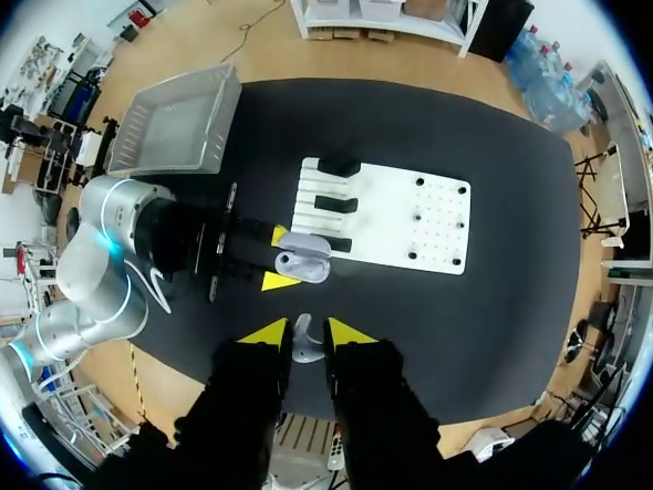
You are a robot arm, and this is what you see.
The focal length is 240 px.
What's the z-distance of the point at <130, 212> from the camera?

~19.8 centimeters

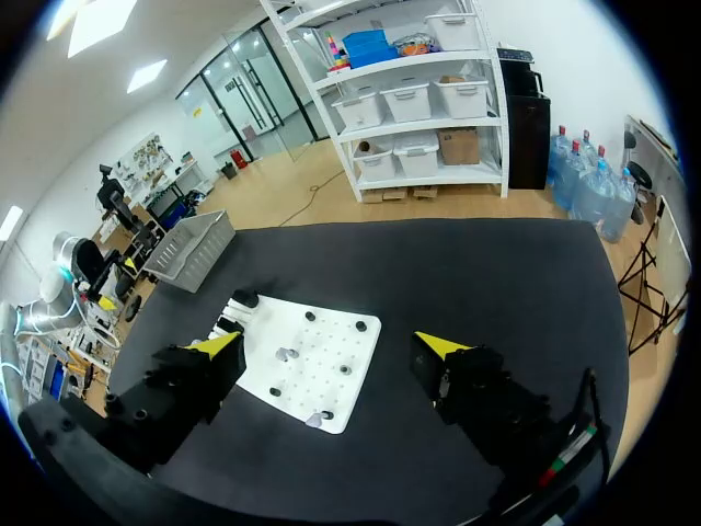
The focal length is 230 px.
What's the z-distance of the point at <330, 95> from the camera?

~243.2 centimeters

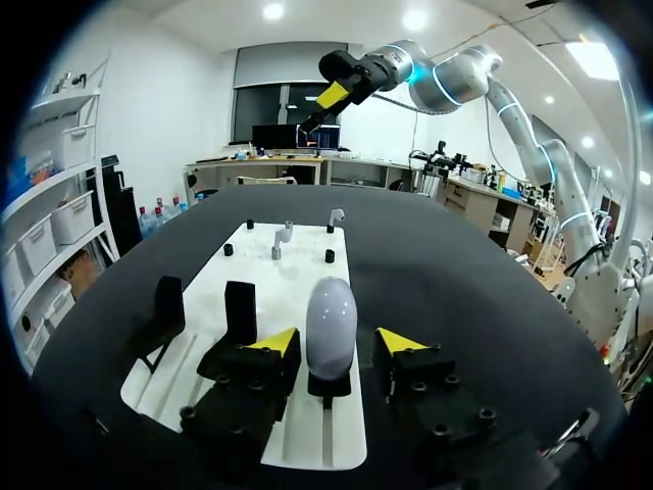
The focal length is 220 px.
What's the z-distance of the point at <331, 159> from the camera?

~226.1 centimeters

